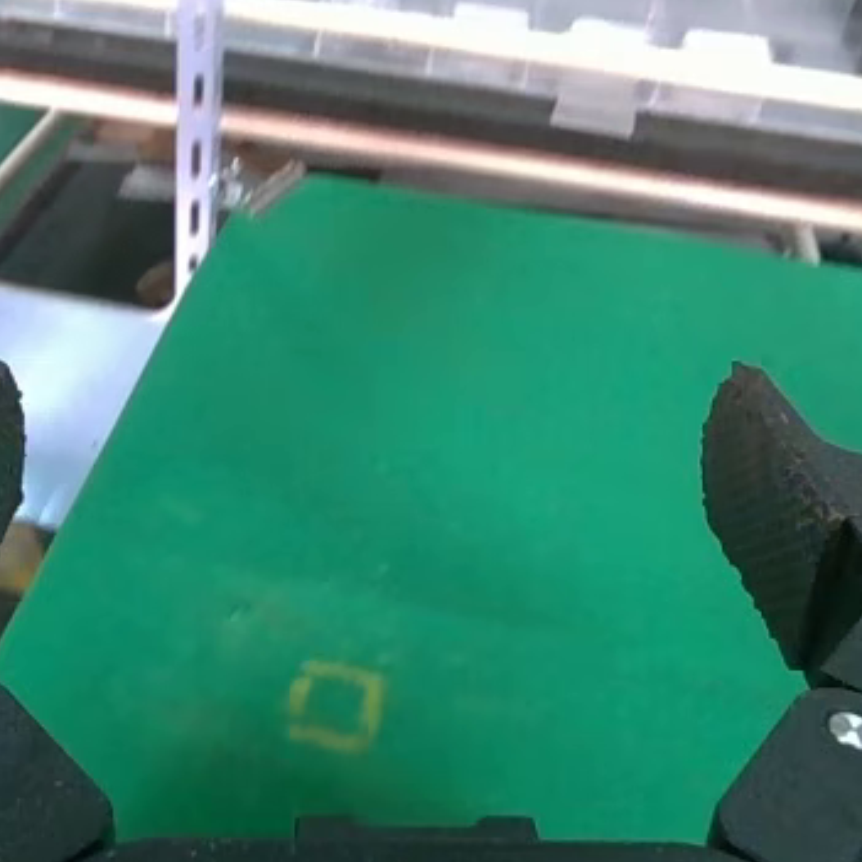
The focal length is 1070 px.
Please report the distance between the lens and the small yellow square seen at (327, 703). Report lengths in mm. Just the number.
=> 475
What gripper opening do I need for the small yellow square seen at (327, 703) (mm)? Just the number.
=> 44
